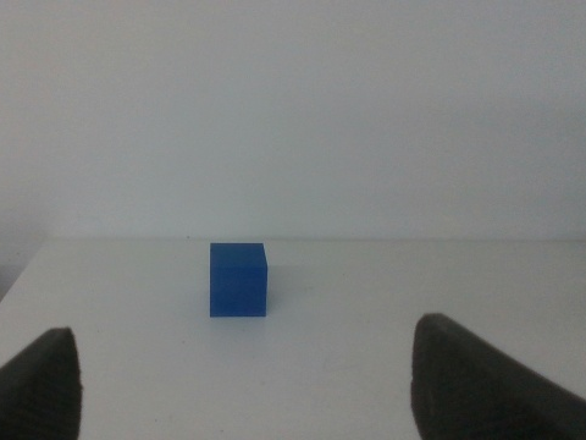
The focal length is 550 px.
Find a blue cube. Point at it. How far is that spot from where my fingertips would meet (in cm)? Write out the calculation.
Where the fingertips would meet: at (256, 355), depth ~ 11.9 cm
Blue cube: at (239, 267), depth ~ 47.4 cm
Ahead = object depth - fingertip depth = 47.4 - 11.9 = 35.5 cm
Right of the fingertips ~ -0.3 cm
Down from the fingertips ~ 0.9 cm
Total distance = sqrt(ahead**2 + right**2 + down**2) = sqrt(35.5**2 + (-0.3)**2 + 0.9**2) = 35.5 cm
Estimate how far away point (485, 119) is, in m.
0.596
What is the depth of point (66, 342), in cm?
10.9
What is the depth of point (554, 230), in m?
0.647
